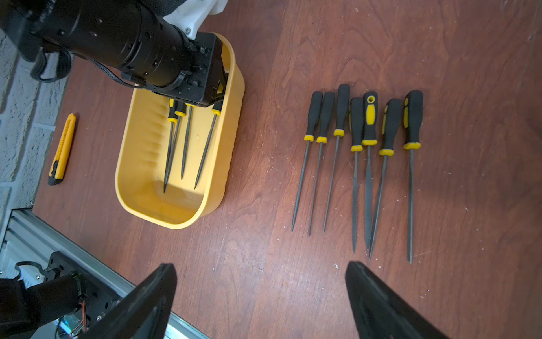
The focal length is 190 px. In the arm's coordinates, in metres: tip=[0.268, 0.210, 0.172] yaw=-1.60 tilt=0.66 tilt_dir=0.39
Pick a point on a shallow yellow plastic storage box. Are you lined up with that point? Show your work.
Shallow yellow plastic storage box: pixel (176, 208)
Spot straight below the gripper: (301, 226)
Offset right in the picture ~ -0.191 m
Offset up in the picture ~ 0.015 m
Picture right, in the arm's axes = (cos(yaw), sin(yaw)) = (cos(-1.60), sin(-1.60)) = (-0.029, -1.000)
Picture up, in the arm's axes = (-sin(yaw), cos(yaw)) = (1.000, -0.029)
Move = offset right * picture right + offset up * picture up = -0.191 * (-0.029, -1.000) + 0.015 * (1.000, -0.029) = (0.021, 0.191) m
Target = tip + move = (0.268, 0.210) + (0.021, 0.191) = (0.289, 0.401) m
Distance to move = sqrt(0.021**2 + 0.191**2) = 0.192 m
Lined up (within 0.02 m)? 0.192 >= 0.02, so no
